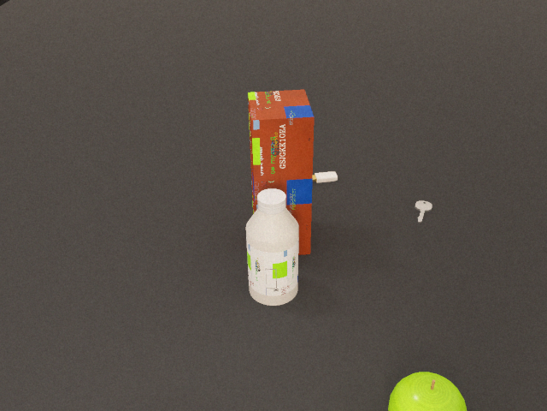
1. How far is the plug at column 325, row 176 from where the picture was taken in centimetres? Tell me briefly.
I'd estimate 85.8 cm.
2. Find out if the bottle at column 273, row 250 is farther than 40 cm from the camera
Write 1 for yes and 0 for no.
1
3. Estimate the distance between the camera and the key at column 422, row 208. In centimetres, please. Tell me briefly.
Maybe 79.7 cm.
4. does the spot at pixel column 161, row 107 sit closer to the lens than the spot at pixel column 263, row 162 does
Write 1 for yes and 0 for no.
0
5. Tell me the distance from the viewpoint to the box at column 284, row 152. In centimetres, please. Tell me briefly.
That's 63.6 cm.
